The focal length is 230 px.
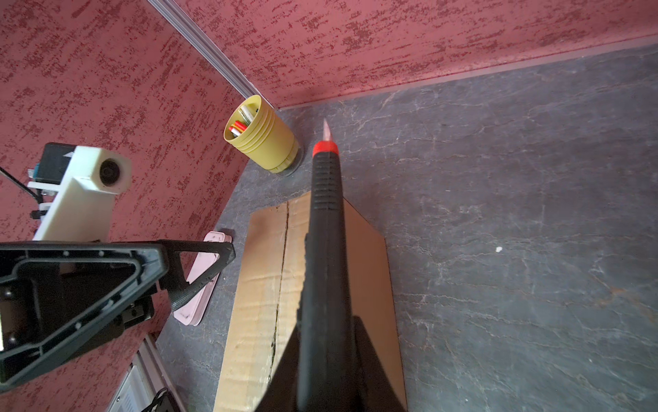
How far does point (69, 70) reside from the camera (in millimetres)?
482

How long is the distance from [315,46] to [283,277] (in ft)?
1.61

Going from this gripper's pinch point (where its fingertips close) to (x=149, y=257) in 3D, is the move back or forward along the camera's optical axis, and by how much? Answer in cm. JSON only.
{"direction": "forward", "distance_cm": 3.8}

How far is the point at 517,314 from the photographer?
249mm

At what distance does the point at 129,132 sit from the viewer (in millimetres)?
563

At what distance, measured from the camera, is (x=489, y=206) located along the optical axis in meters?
0.31

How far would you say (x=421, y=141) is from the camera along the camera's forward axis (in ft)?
1.34

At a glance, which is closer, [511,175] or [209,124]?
[511,175]

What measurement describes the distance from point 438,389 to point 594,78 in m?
0.41

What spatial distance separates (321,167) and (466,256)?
0.925 ft

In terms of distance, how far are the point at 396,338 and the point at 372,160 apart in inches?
11.23

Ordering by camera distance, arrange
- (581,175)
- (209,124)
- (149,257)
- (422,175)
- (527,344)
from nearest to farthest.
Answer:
(149,257), (527,344), (581,175), (422,175), (209,124)

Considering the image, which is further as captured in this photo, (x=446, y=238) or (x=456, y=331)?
(x=446, y=238)

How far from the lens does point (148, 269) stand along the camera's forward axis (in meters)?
0.13

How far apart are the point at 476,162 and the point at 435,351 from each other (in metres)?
0.25

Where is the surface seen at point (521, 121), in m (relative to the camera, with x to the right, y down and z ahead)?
(0.281, -0.105, 0.329)

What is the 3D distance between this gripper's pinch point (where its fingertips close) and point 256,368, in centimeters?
15.8

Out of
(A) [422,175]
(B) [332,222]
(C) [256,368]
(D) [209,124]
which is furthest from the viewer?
(D) [209,124]

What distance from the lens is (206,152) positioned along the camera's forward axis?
2.302ft

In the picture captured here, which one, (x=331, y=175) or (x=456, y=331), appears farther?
(x=456, y=331)

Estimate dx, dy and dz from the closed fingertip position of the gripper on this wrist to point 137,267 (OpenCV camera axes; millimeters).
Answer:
(-103, -16, 34)

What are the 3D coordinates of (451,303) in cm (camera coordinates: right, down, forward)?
(15.7, 11.9, 28.6)

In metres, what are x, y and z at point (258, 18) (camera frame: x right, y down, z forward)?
(-0.147, -0.379, 0.515)

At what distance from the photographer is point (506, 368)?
0.24 meters

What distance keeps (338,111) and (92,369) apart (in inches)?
33.51

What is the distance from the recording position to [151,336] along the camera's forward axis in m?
0.63

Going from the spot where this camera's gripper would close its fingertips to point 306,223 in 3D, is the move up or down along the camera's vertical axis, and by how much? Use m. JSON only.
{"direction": "up", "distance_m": 0.027}
